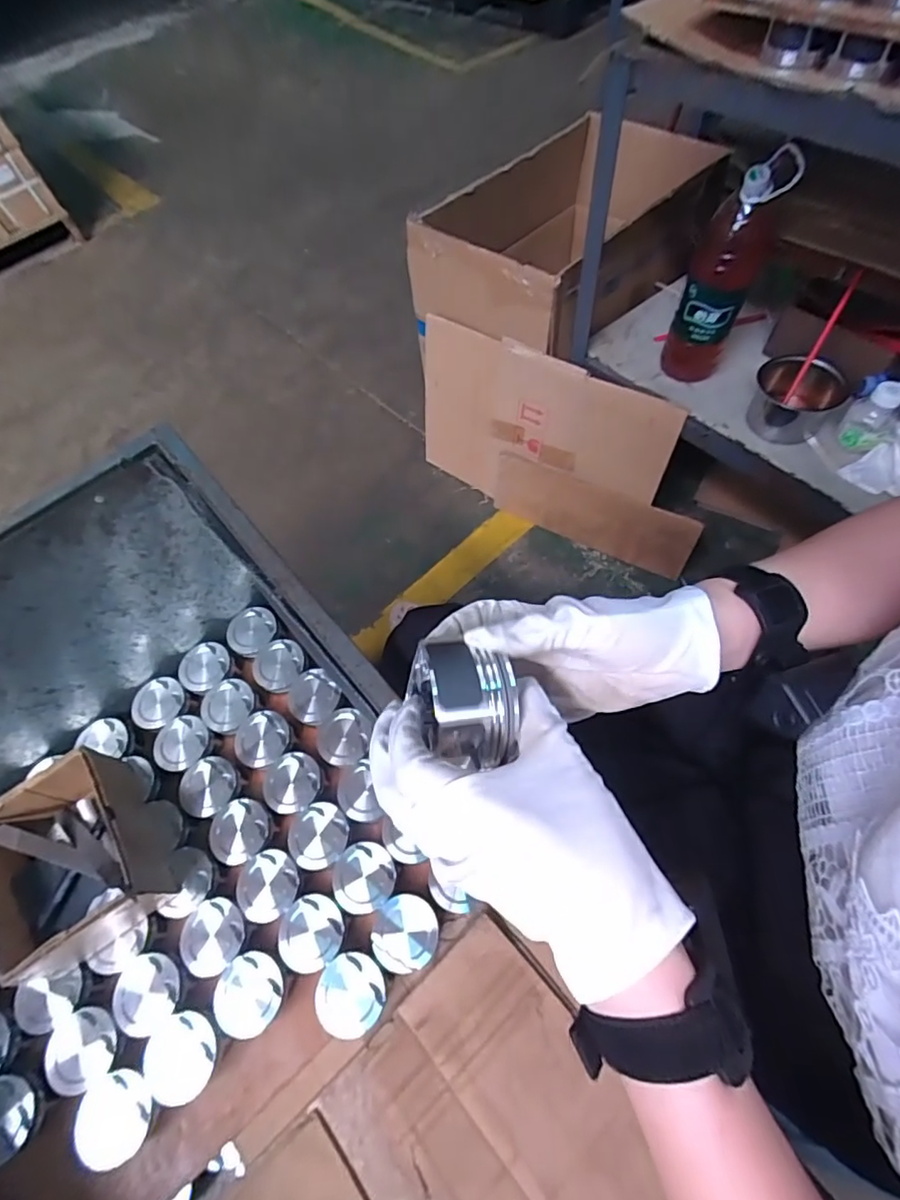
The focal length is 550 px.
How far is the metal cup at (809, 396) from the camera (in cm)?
90.0
